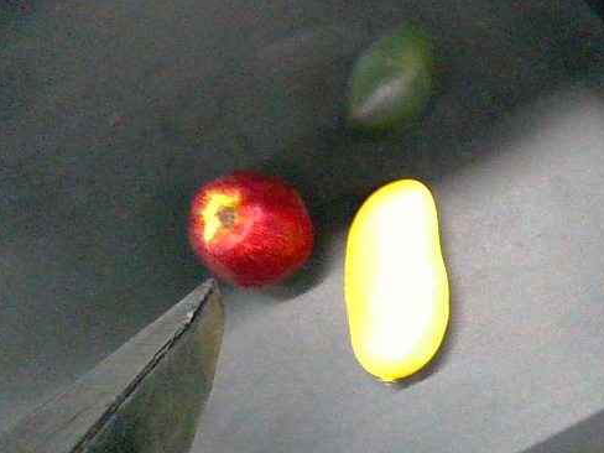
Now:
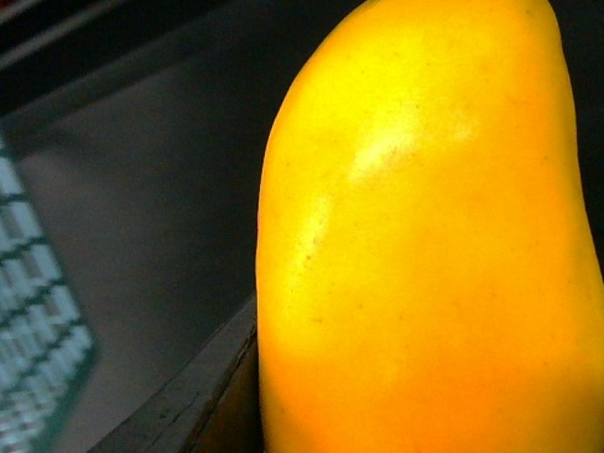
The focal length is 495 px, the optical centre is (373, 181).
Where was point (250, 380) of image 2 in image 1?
on the gripper
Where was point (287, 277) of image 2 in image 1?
moved
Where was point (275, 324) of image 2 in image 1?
moved
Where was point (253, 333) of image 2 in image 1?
on the gripper
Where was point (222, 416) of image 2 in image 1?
on the gripper
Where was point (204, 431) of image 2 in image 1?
on the gripper
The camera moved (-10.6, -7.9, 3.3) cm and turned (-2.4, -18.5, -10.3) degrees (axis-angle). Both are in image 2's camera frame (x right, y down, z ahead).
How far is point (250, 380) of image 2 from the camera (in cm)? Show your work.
Match in image 1: it moves with the camera, so can't triangulate
Depth by eye ~ 8.0 cm
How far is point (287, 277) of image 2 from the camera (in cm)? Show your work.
Match in image 1: it moved, so can't triangulate
Depth by eye ~ 7.2 cm
